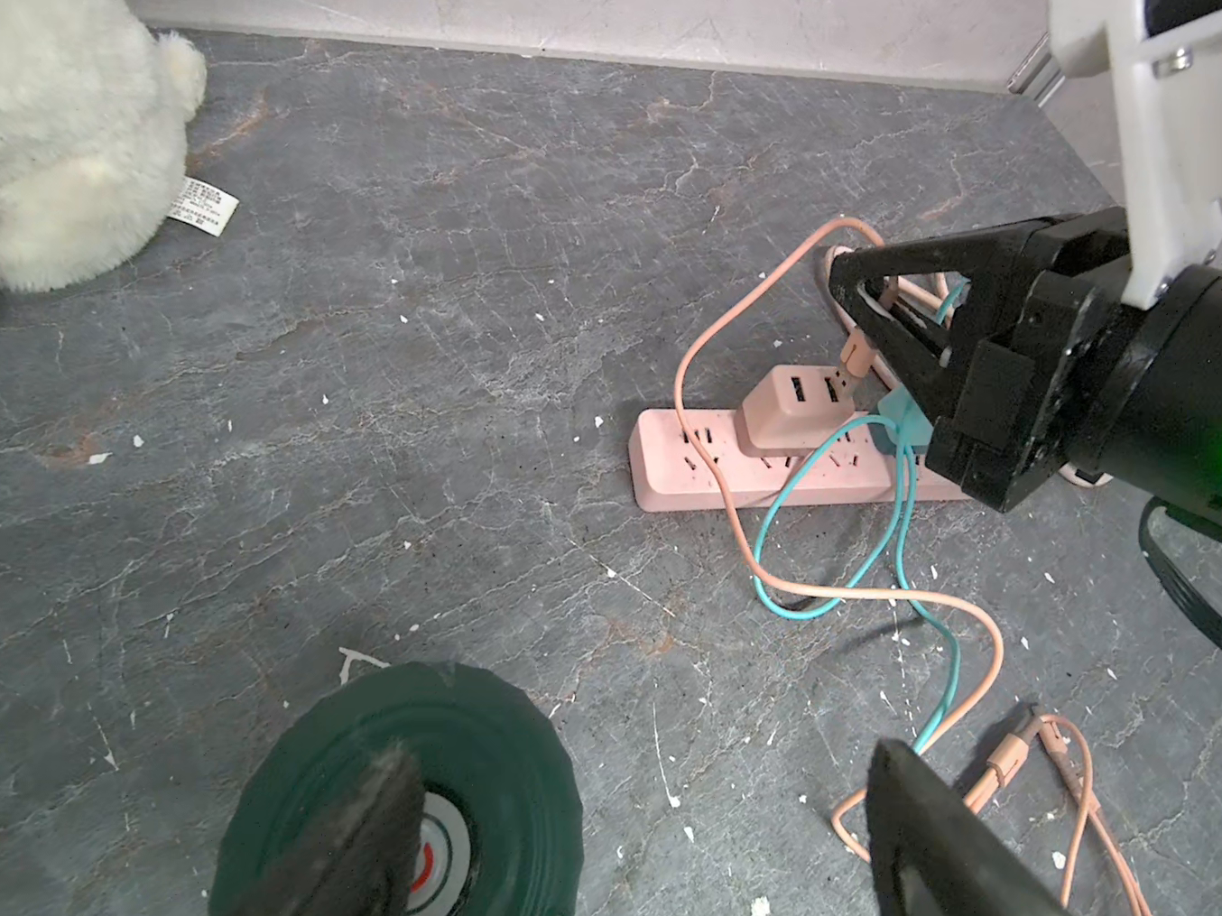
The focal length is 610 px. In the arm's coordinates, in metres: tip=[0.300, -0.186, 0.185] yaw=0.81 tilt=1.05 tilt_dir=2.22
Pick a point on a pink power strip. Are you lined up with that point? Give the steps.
Pink power strip: at (672, 476)
Going straight down, the gripper lands at: (569, 808)
Gap right in the picture ≈ 0.055 m
Gap up in the picture ≈ 0.135 m
Picture right, in the arm's axes = (cos(yaw), sin(yaw)) = (cos(0.81), sin(0.81)) = (0.689, 0.724)
Picture up, in the arm's axes = (-sin(yaw), cos(yaw)) = (-0.724, 0.689)
Move = gap right × picture right + gap up × picture up = 0.055 × (0.689, 0.724) + 0.135 × (-0.724, 0.689) = (-0.060, 0.133) m
Goal = tip + move = (0.300, -0.186) + (-0.060, 0.133) = (0.240, -0.053) m
Distance to move = √((-0.060)² + 0.133²) = 0.146 m
Lined up (within 0.02 m)? 0.146 ≥ 0.02, so no
